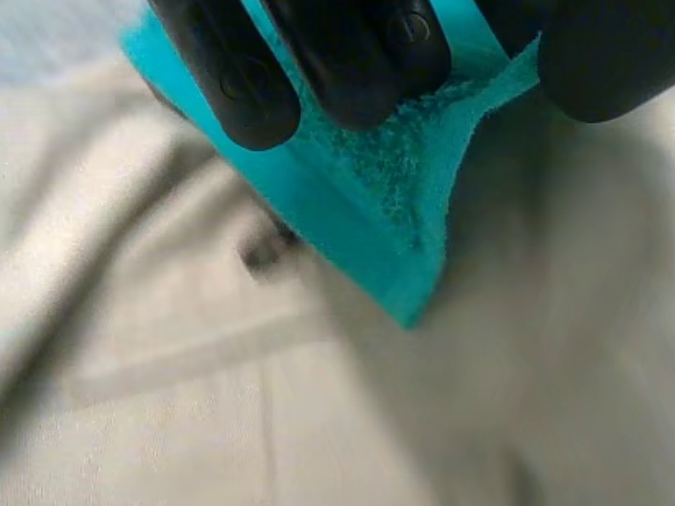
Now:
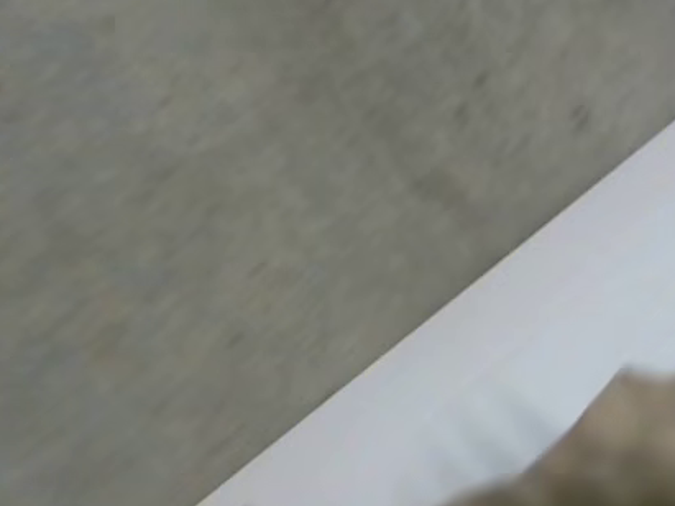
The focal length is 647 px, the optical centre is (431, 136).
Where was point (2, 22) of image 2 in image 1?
out of view
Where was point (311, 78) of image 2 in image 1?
out of view
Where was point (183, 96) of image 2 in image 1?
out of view
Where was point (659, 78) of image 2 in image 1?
out of view
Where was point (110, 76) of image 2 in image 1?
out of view
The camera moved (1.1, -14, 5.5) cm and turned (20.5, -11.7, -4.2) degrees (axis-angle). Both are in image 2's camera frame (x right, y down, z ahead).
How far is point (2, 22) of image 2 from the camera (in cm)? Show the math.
Match in image 1: out of view, so can't triangulate
Estimated depth ≈ 54.8 cm
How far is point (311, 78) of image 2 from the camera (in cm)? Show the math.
Match in image 1: out of view, so can't triangulate
Estimated depth ≈ 62.8 cm
